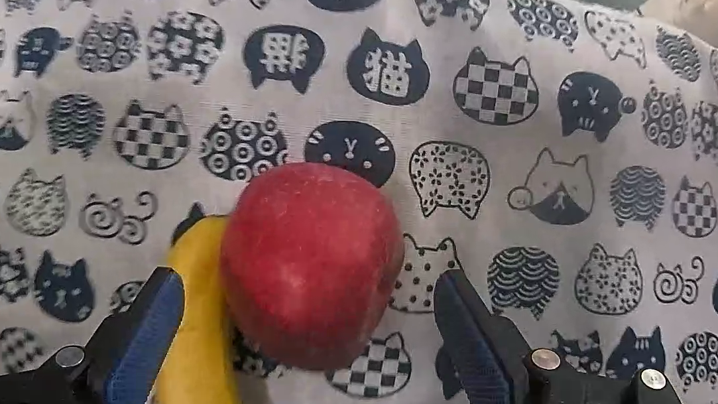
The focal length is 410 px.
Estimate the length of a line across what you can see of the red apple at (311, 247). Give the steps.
Real span ≈ 6.9 cm
Opposite edges: (273, 361), (339, 167)
Span in the image = sqrt((339 - 273)^2 + (361 - 167)^2) = 205 px
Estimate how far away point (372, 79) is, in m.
0.179
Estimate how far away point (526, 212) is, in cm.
17.7
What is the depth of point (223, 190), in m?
0.189
